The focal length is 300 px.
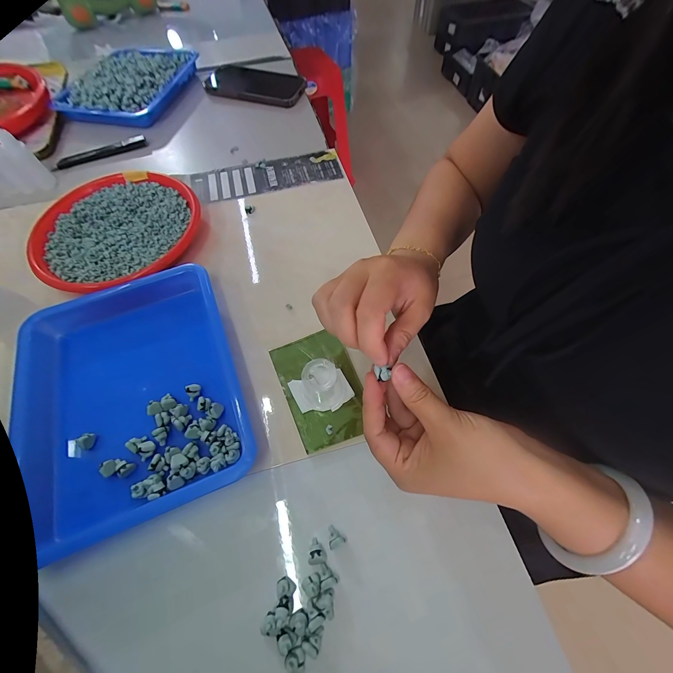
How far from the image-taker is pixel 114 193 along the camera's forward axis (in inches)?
14.30

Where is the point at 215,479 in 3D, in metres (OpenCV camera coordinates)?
(-0.087, 0.102, 0.215)

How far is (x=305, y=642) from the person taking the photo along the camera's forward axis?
185mm

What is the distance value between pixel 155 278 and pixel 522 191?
318 mm

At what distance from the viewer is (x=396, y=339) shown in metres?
0.200

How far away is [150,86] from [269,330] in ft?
1.569

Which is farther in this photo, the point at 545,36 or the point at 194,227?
the point at 194,227

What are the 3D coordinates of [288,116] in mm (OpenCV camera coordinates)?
(-80, -366, 500)

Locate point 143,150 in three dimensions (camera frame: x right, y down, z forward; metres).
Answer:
(-0.281, -0.270, 0.437)

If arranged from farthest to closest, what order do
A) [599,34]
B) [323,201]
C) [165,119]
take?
[165,119] → [323,201] → [599,34]

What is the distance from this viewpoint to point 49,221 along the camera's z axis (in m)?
0.342

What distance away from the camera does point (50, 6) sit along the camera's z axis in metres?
0.661

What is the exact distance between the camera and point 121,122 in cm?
44.6

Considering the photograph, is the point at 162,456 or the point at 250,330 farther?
the point at 250,330

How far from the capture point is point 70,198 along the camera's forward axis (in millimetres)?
354

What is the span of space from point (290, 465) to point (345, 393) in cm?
7.2

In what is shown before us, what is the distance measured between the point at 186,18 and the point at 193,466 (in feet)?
3.722

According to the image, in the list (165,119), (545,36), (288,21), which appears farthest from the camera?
(288,21)

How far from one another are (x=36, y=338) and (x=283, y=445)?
0.255 m

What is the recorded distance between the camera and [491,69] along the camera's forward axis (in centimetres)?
197.4

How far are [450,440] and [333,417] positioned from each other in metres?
0.107

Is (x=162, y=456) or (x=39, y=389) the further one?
(x=39, y=389)

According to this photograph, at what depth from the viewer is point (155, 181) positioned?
1.219ft
